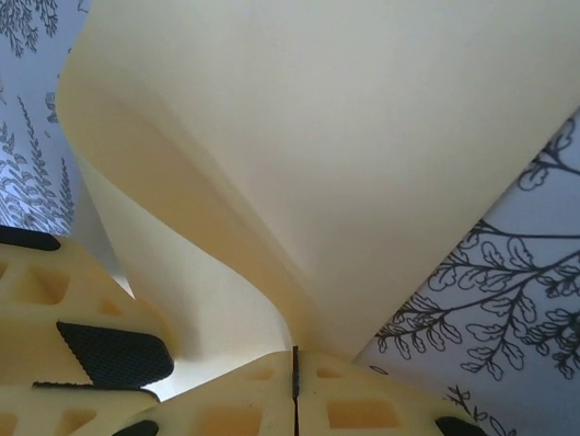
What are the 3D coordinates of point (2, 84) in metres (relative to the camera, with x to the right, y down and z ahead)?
(-0.102, -0.047, 0.149)

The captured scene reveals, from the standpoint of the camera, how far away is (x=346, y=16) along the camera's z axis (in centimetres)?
6.3

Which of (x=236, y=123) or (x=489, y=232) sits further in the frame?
(x=236, y=123)

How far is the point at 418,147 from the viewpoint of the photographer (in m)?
0.06

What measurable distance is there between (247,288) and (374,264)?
2.8 centimetres

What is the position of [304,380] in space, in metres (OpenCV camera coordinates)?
(0.003, 0.029, 0.076)

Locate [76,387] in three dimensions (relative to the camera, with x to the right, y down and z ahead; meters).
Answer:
(-0.039, 0.031, 0.079)

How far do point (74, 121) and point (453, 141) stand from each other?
0.291 feet

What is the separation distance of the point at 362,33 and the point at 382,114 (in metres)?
0.01

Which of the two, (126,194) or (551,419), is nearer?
(551,419)

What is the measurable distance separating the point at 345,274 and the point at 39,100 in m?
0.12

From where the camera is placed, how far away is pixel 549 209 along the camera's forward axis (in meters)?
0.06

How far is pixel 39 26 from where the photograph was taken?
0.12 metres

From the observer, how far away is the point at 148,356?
0.10m

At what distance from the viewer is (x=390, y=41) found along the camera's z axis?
0.06 metres

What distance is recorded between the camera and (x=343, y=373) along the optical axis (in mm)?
79

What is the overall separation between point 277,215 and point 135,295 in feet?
0.16

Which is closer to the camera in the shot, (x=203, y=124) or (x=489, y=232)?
(x=489, y=232)

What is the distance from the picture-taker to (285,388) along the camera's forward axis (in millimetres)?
73

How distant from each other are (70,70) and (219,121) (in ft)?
0.16

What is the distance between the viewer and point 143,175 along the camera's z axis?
0.10m
